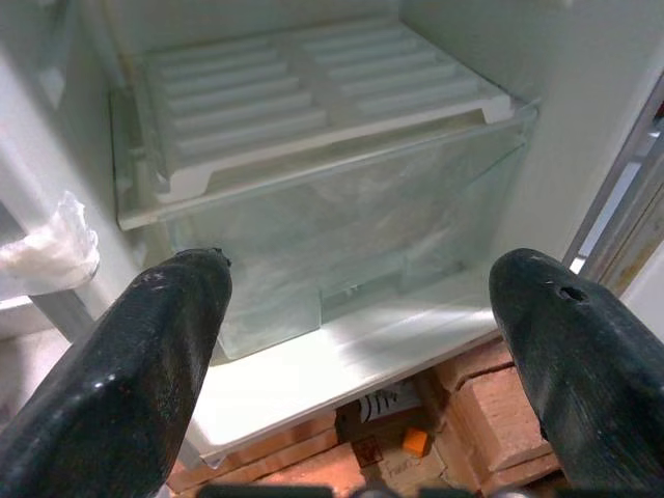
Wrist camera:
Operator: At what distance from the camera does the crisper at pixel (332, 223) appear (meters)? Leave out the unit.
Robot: 0.395
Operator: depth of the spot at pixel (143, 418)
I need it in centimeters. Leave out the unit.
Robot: 6.3
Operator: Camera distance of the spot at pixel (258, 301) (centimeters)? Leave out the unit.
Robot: 42.4
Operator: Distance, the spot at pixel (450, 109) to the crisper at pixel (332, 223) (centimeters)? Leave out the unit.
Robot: 14.3
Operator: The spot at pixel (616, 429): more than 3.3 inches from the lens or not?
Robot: no
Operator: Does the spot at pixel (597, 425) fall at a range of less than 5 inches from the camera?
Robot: yes
